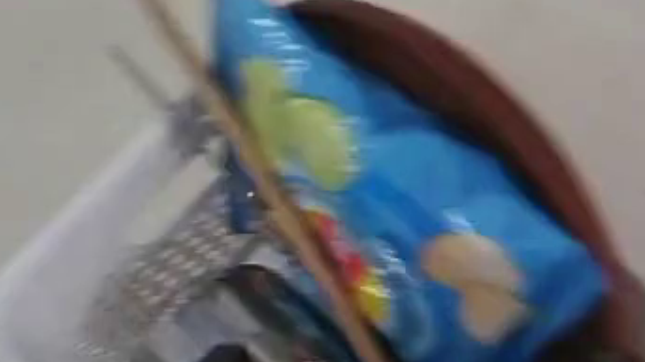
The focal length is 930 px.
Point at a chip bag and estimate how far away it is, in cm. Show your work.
Location: (459, 268)
Endpoints: (216, 27), (539, 350)
Apparent size = sqrt((539 - 216)^2 + (350 - 27)^2) = 457 px
Real size: about 12.7 cm
Distance = focal length * real size / apparent size = 930 * 12.7 / 457 = 25.8 cm
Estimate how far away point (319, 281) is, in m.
0.287
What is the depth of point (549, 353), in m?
0.255
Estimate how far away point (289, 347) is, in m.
0.296
